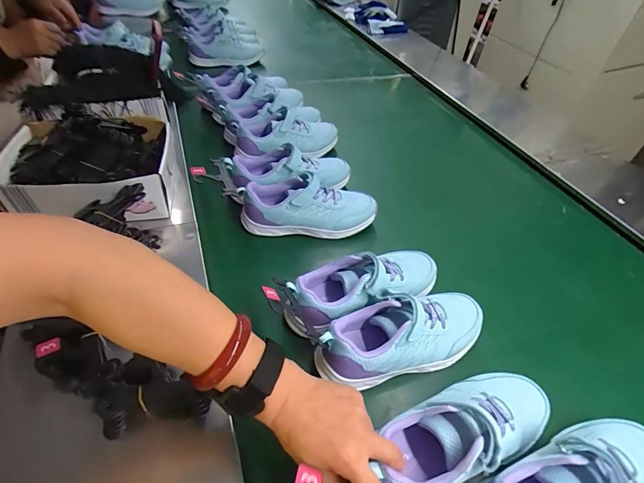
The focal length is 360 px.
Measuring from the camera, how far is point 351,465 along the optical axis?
0.29m

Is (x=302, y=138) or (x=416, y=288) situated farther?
(x=302, y=138)

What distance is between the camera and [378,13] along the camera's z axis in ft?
4.91

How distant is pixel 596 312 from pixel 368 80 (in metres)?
0.95

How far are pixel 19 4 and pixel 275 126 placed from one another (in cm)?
95.5

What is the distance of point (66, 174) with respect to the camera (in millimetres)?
555

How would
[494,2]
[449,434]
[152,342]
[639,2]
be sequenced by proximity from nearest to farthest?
[152,342] → [449,434] → [639,2] → [494,2]

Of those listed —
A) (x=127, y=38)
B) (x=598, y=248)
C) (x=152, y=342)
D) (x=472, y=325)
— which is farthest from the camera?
(x=127, y=38)

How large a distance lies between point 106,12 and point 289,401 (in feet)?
5.50

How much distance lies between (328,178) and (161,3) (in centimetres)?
124.9

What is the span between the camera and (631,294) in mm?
607

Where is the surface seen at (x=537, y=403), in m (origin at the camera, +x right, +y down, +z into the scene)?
(0.247, 0.185, 0.406)

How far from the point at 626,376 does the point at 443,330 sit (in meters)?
0.30

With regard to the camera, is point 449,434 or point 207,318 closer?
point 207,318

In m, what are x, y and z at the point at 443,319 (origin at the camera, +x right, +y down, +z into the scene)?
(0.159, 0.103, 0.465)

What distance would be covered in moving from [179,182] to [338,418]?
0.60 m

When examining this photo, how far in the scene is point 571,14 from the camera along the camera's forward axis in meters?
1.56

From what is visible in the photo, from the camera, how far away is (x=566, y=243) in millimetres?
681

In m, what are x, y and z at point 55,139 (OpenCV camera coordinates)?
(-0.432, -0.165, 0.577)

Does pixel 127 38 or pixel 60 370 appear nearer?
pixel 60 370

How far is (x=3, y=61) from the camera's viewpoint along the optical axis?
889 millimetres

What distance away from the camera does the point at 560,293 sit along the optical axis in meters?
0.62

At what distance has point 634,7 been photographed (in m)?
1.38
